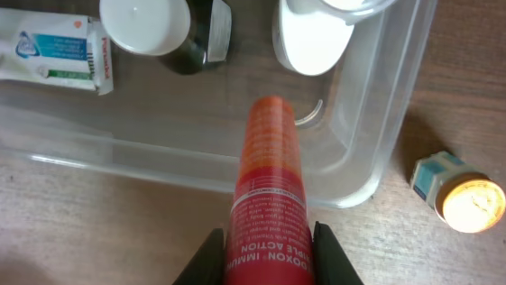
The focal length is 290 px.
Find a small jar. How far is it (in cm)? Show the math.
Position in the image: (457, 190)
Opposite edges: (438, 214), (476, 170)
Apparent span = sqrt((476 - 438)**2 + (214 - 170)**2) = 58 px
Physical span ~ 3.7 cm
Distance from the camera = focal length * physical span / apparent span = 290 * 3.7 / 58 = 18.5 cm
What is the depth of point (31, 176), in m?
0.268
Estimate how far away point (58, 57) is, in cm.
19.6
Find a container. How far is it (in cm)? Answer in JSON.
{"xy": [157, 132], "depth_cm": 24.6}
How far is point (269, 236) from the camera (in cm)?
7.8
